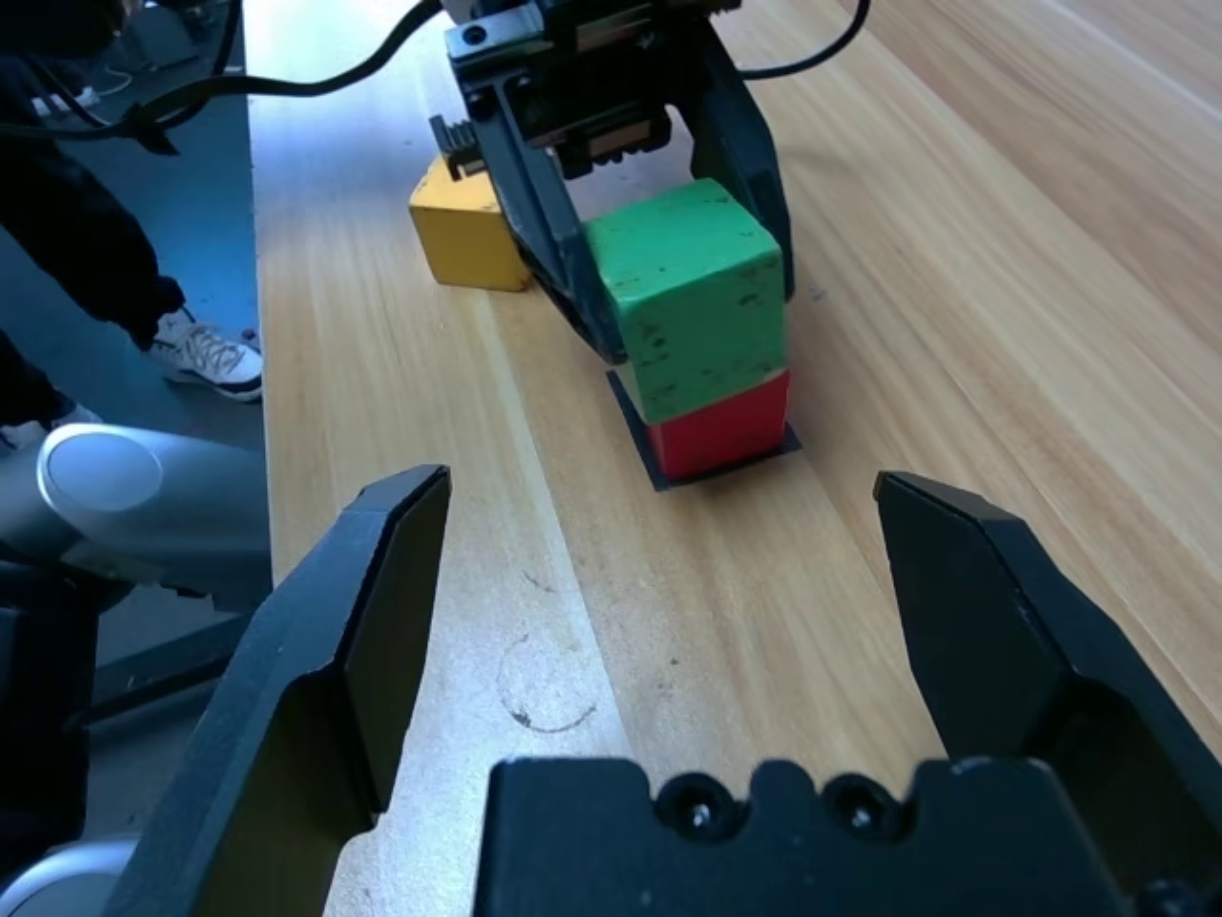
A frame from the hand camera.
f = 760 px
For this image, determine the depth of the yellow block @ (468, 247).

289 millimeters

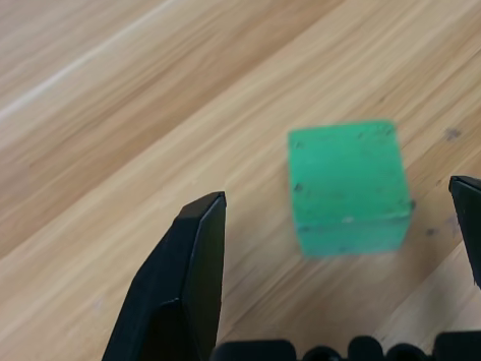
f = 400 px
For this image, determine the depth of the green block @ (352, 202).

141 millimeters

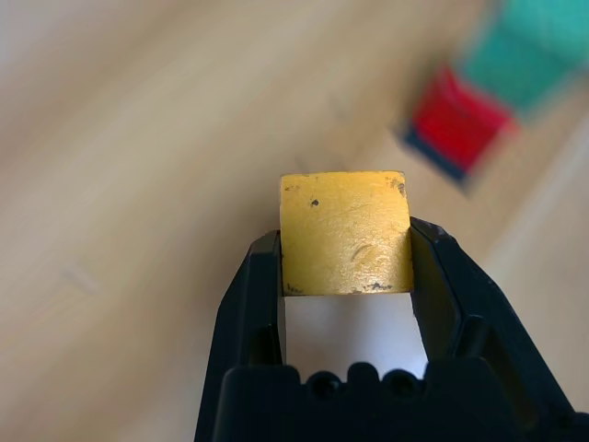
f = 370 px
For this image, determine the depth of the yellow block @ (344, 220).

116 millimeters

